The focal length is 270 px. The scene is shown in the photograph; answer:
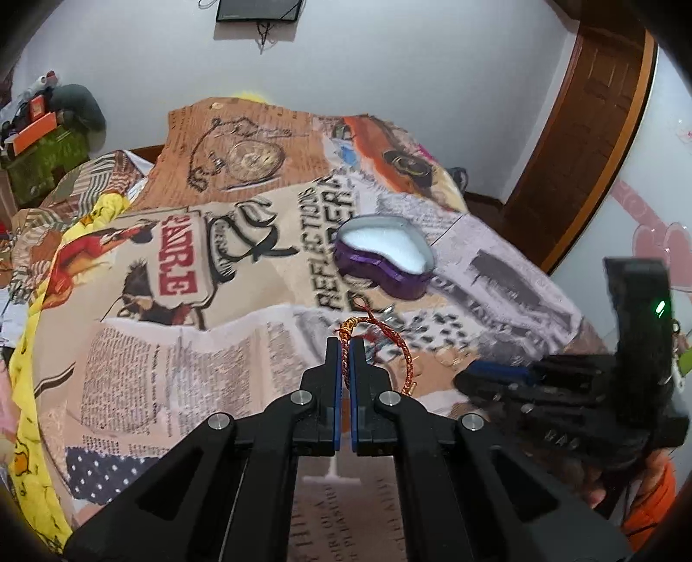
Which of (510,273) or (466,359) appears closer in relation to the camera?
(466,359)

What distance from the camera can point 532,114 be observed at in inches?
54.17

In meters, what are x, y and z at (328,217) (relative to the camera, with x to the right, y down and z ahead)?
(-0.021, -0.071, 0.304)

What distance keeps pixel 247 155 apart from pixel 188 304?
0.431m

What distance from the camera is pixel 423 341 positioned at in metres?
0.211

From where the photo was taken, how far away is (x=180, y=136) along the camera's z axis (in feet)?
1.541

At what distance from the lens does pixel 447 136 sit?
1494 millimetres

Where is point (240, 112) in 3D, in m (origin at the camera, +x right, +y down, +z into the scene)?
(-0.261, -0.410, 0.523)

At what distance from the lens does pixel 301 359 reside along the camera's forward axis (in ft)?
0.544

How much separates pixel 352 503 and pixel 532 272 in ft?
1.202

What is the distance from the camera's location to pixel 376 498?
98 mm

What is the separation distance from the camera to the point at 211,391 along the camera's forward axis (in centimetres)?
14.8

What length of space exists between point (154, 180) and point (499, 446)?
0.646 metres

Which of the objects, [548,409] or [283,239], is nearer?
[548,409]

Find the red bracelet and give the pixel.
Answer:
[381, 342]

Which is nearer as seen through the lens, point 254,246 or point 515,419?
point 515,419

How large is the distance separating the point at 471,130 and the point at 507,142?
1.301 ft

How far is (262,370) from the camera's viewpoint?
0.499 ft
